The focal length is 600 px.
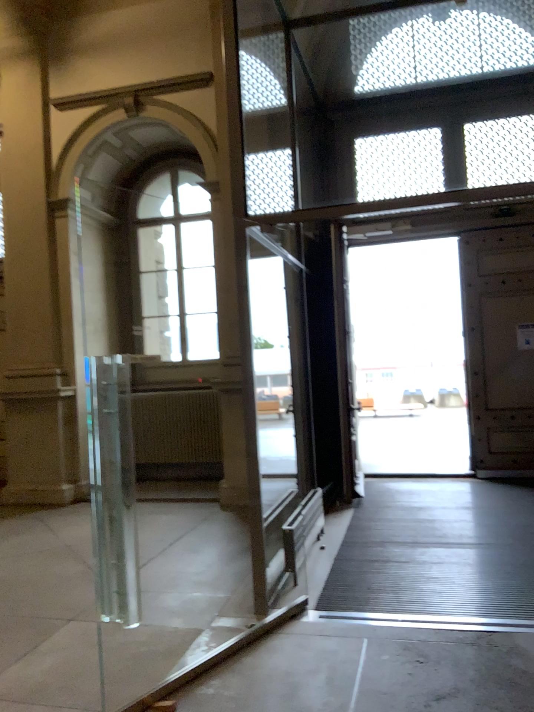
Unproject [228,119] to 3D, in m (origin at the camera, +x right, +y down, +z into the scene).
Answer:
(-0.24, -1.40, 3.56)

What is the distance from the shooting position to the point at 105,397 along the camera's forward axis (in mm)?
2609

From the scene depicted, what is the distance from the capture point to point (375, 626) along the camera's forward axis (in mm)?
3203

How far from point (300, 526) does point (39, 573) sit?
201cm

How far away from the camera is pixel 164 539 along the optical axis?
4918 millimetres

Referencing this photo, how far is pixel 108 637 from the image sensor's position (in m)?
3.26

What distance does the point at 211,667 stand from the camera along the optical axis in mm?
2889

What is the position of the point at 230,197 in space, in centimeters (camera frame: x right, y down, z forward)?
(-22, -93, 356)

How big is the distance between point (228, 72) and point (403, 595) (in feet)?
10.8

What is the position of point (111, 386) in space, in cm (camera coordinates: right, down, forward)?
(-68, 14, 260)

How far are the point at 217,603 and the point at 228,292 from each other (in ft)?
6.20

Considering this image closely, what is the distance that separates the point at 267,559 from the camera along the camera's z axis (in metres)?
4.27

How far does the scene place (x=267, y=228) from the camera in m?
3.61

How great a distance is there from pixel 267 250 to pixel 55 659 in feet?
8.33

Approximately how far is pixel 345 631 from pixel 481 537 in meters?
1.89

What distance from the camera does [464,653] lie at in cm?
287

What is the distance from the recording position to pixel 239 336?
359 cm
